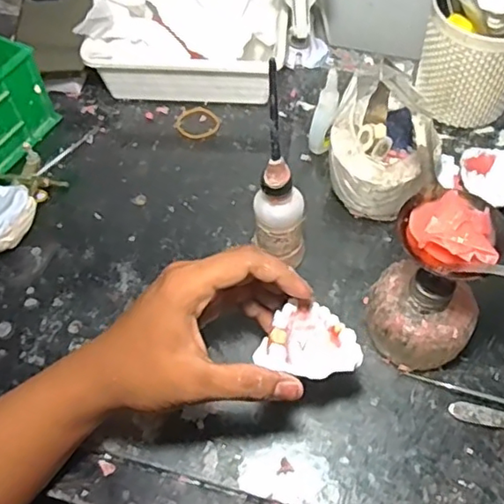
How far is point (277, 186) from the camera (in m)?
0.411
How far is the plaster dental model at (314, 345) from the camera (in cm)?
38.8
